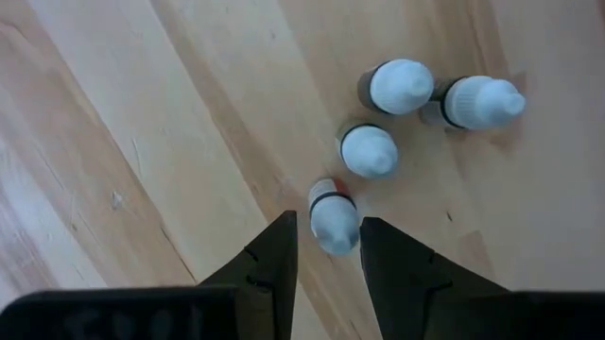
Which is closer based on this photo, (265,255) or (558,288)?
(265,255)

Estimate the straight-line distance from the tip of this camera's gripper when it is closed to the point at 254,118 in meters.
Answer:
0.06

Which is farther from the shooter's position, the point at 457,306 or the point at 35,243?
the point at 35,243

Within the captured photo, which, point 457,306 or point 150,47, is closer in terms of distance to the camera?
point 457,306

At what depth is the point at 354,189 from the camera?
141mm

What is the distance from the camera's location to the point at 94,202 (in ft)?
0.46

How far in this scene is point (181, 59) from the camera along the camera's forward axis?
0.13 meters

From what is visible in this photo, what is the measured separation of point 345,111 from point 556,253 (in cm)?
12.8

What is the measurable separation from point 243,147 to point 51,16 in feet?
0.30

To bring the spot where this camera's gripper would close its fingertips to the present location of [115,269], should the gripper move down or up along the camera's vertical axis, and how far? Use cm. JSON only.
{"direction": "down", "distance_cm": 2.9}

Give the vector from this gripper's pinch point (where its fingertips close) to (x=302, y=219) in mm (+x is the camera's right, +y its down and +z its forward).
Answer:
(-11, 3, 34)

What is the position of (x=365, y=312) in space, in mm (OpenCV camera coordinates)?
(31, 72, 158)

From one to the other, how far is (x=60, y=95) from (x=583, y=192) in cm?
24.0

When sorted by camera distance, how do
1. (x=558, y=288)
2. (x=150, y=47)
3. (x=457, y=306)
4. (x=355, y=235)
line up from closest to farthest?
(x=457, y=306) → (x=355, y=235) → (x=150, y=47) → (x=558, y=288)

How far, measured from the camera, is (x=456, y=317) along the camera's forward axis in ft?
0.17

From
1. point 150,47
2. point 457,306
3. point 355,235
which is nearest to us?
point 457,306

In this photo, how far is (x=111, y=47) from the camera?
0.12 meters

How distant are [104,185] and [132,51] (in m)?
0.06

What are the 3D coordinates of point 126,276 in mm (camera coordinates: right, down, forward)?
(-88, 51, 150)

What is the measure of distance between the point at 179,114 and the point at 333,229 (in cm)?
8.3

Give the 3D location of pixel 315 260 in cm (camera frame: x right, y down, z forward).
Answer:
(0.5, 4.3, 15.0)

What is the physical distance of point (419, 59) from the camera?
0.13 metres

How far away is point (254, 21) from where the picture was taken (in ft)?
0.41

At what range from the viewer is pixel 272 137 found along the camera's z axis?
135 mm

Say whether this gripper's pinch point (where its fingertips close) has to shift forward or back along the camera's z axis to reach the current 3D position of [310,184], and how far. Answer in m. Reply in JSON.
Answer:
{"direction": "forward", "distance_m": 0.031}

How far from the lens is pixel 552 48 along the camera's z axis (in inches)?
5.08
